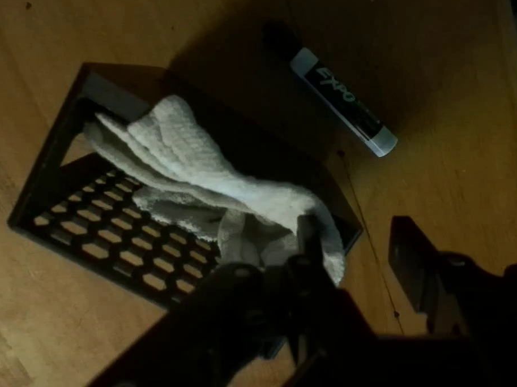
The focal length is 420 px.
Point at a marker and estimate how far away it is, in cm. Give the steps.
Pixel: (282, 42)
Edge pixels: (265, 24), (391, 150)
Apparent size = sqrt((391 - 265)^2 + (150 - 24)^2) = 178 px
True size: about 12.1 cm
Distance from the camera = focal length * true size / apparent size = 420 * 12.1 / 178 = 28.6 cm
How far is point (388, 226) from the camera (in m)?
0.326
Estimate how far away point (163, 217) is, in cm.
25.1
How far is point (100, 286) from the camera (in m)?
0.332
